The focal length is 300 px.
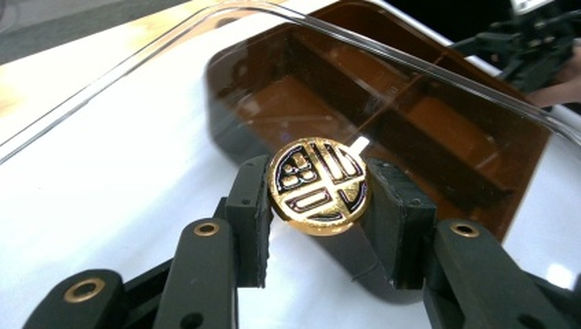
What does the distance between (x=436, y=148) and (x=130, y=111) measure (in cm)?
27.9

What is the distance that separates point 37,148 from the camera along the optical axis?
23.9cm

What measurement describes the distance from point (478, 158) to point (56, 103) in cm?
42.1

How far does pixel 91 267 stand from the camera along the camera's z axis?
0.202 metres

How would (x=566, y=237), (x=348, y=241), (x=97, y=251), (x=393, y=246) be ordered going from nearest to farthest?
(x=393, y=246) → (x=97, y=251) → (x=348, y=241) → (x=566, y=237)

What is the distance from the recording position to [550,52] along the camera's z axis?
0.310 meters

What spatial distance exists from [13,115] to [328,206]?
0.301 m

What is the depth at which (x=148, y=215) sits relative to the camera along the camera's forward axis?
22.7 centimetres

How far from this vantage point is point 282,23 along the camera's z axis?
0.300 meters

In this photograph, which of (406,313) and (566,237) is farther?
(566,237)

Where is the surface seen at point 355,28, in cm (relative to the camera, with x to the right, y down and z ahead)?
(8.2, -17.3, 37.5)

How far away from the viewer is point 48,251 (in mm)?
202

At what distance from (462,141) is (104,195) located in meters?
0.353

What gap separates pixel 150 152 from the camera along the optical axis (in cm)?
25.6

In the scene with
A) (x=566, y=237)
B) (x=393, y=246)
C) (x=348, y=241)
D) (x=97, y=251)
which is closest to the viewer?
(x=393, y=246)

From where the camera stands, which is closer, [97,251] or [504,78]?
[97,251]

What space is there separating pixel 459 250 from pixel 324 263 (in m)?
0.181

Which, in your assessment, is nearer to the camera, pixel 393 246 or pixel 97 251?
pixel 393 246

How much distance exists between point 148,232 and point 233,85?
0.496ft

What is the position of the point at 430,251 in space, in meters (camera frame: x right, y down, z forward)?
(0.034, 0.021, 0.071)

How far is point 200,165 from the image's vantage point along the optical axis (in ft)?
0.850

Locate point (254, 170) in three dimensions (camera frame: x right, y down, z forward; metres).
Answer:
(-0.011, 0.002, 0.093)

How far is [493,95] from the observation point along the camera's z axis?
316mm
